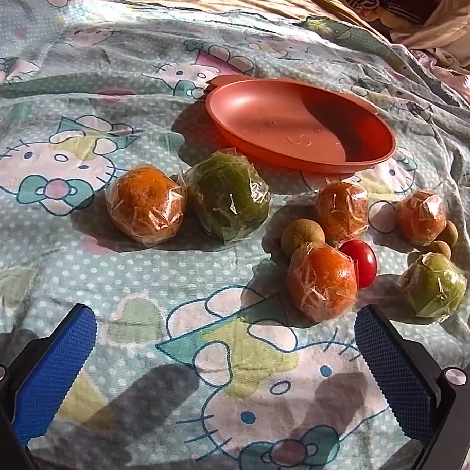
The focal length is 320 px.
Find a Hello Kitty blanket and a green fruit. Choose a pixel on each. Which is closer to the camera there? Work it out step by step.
Hello Kitty blanket: at (216, 421), depth: about 12.6 cm
Green fruit: at (230, 198), depth: about 16.4 cm
Compare the depths: 12.6 < 16.4
Closer to the camera: Hello Kitty blanket
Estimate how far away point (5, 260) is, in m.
0.14
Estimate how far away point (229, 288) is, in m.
0.16
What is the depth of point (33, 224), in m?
0.16
